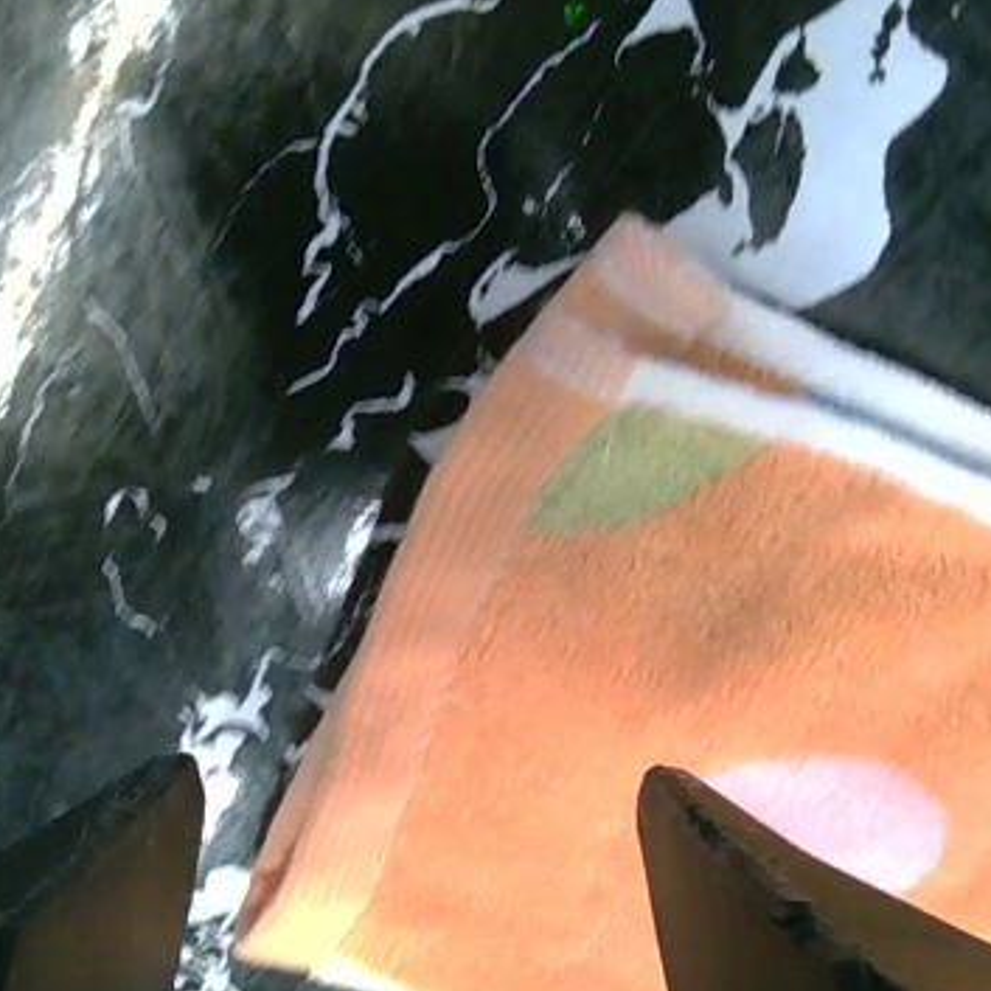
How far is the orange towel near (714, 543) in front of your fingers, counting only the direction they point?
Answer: 21 millimeters
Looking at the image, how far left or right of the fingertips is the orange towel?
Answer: Right 38 millimeters
